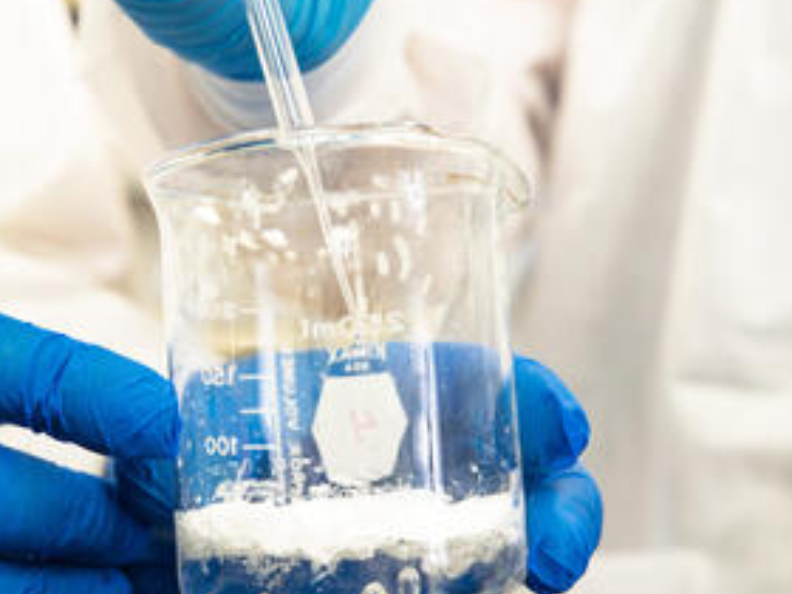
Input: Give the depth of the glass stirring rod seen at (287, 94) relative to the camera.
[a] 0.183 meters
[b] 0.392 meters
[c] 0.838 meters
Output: [b]
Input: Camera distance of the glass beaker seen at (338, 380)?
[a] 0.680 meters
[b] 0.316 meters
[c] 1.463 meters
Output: [b]
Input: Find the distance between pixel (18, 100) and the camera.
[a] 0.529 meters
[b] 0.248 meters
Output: [a]
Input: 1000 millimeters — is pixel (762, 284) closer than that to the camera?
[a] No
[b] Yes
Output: [b]
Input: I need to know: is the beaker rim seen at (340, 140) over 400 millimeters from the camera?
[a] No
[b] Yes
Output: [a]
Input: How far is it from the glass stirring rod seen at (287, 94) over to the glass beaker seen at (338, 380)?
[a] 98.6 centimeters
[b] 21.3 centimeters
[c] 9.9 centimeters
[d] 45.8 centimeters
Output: [c]
